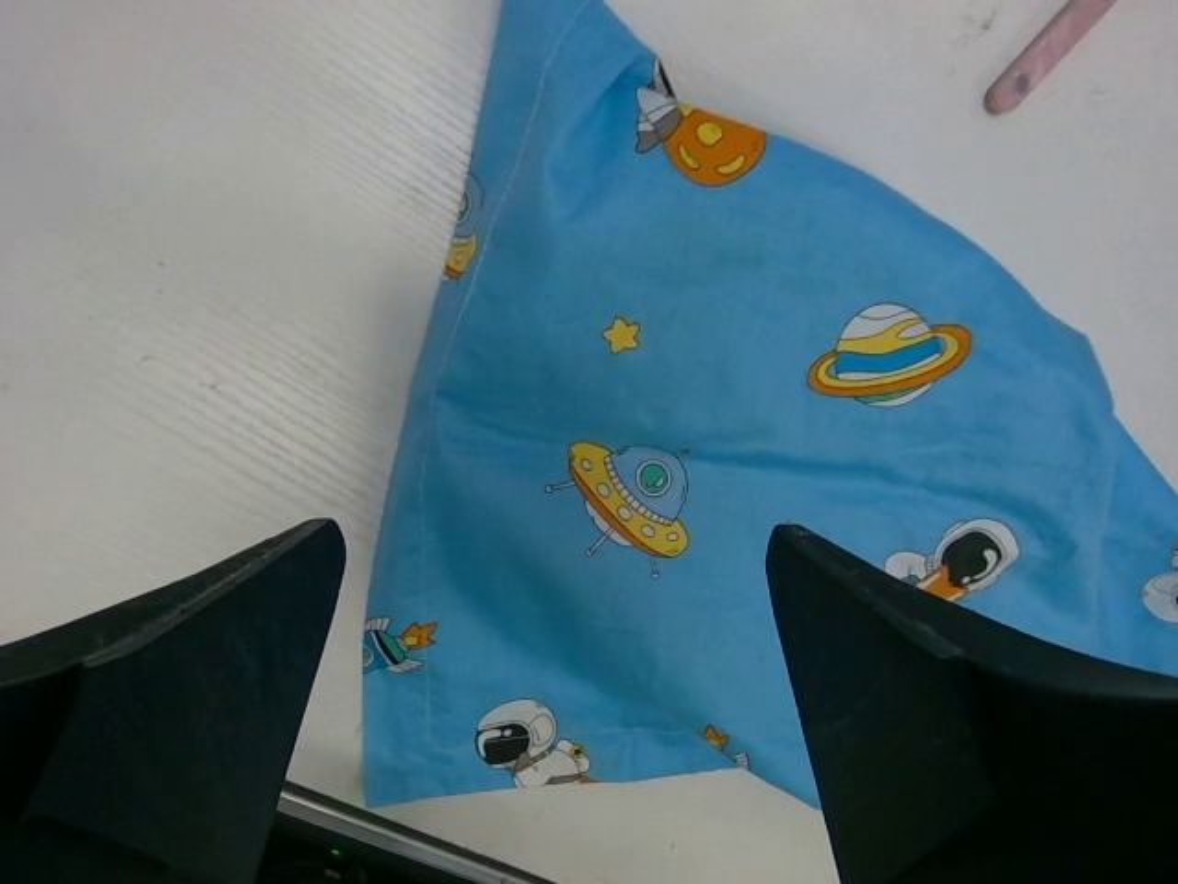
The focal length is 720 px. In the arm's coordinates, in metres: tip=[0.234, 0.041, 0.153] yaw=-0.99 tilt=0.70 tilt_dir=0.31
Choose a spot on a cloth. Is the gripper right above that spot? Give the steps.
Cloth: at (702, 339)
Spot straight below the gripper: (493, 426)
Gap right in the picture ~ 0.074 m
Gap up in the picture ~ 0.033 m
Picture right, in the arm's axes = (cos(yaw), sin(yaw)) = (cos(-0.99), sin(-0.99)) = (0.549, -0.836)
Picture up, in the arm's axes = (-sin(yaw), cos(yaw)) = (0.836, 0.549)
Move = gap right * picture right + gap up * picture up = 0.074 * (0.549, -0.836) + 0.033 * (0.836, 0.549) = (0.068, -0.044) m
New position = tip + move = (0.234, 0.041) + (0.068, -0.044) = (0.302, -0.003) m
Distance to move = sqrt(0.068**2 + (-0.044)**2) = 0.081 m
Lined up (within 0.02 m)? 0.081 >= 0.02, so no
